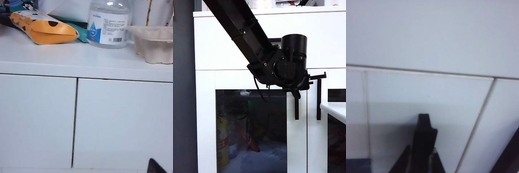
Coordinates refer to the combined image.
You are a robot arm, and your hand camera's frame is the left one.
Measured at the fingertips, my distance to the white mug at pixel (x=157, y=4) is 40.4cm.
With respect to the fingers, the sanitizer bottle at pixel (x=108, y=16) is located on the right.
